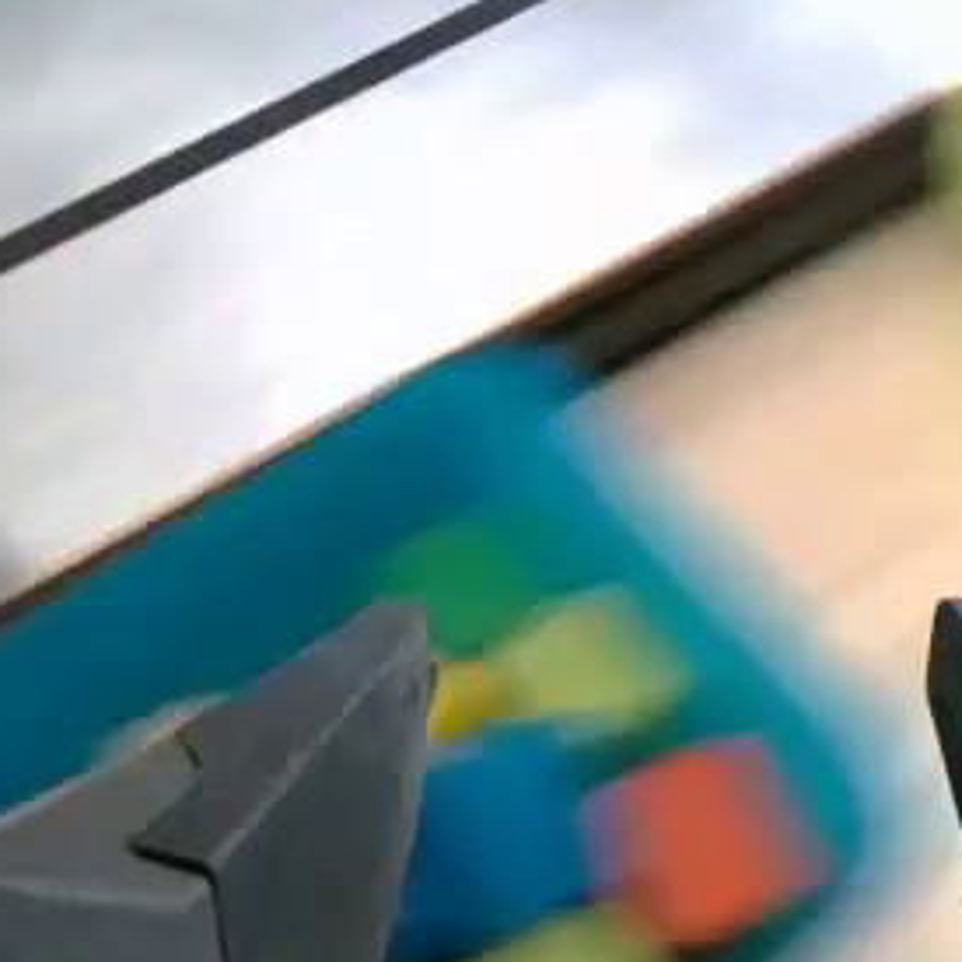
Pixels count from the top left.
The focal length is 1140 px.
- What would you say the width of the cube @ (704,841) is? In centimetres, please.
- 3.3 cm
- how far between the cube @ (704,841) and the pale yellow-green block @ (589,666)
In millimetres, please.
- 44 mm
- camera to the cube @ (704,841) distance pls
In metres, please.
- 0.189 m
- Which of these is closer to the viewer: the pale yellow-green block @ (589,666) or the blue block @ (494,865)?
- The blue block
